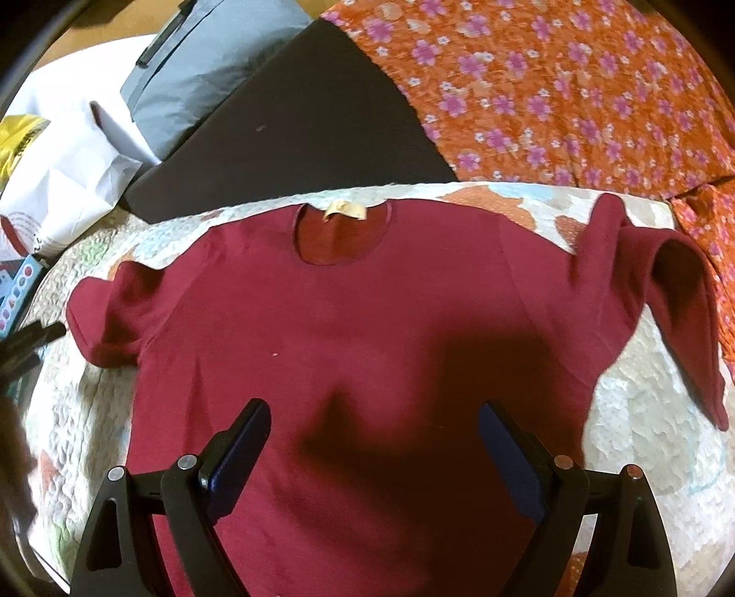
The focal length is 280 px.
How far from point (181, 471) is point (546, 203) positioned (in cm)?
38.0

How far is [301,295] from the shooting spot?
22.3cm

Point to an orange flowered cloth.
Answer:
(573, 97)

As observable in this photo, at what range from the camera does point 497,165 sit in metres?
0.306

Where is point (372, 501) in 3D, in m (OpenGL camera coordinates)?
(0.002, -0.092, -0.129)

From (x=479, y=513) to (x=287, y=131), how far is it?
43.5 centimetres

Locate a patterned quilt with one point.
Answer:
[642,427]

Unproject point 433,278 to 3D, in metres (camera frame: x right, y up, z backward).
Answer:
(0.049, 0.036, -0.210)

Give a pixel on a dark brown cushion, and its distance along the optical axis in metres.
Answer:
(294, 133), 0.305 metres

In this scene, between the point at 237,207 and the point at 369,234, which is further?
the point at 237,207

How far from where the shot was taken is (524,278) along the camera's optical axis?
0.192m

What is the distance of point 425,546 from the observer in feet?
0.363

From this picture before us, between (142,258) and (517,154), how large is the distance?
0.563 m

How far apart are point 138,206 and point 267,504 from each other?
62.4 cm

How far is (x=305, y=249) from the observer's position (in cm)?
25.8

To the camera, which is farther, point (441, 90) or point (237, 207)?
point (237, 207)

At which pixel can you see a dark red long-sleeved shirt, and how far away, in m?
(359,331), 0.195 m

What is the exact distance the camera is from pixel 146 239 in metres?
0.365

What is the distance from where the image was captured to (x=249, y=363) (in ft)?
0.638

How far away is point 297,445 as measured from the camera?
0.153 m

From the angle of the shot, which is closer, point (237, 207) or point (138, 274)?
point (138, 274)

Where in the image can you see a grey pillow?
[202, 78]
